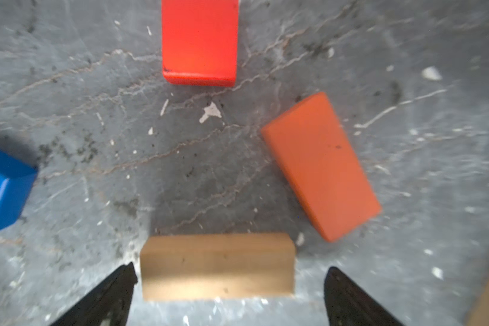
**Longest visible extent of the tan block (centimetres)? Digits only.**
7.4

**Depth to the tan block, please. In centimetres, please. Digits only.**
9.8

